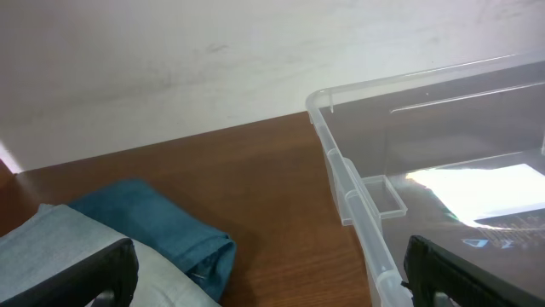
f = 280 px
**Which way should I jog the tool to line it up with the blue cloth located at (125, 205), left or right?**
left

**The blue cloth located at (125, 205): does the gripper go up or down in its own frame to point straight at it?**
down

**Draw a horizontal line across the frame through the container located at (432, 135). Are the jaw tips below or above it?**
below

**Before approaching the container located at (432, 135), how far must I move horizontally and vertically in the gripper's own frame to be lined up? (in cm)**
20.0 cm to the right, then 5.9 cm down

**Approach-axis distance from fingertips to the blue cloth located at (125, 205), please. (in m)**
0.210 m

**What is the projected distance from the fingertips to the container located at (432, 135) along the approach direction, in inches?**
9.9 in

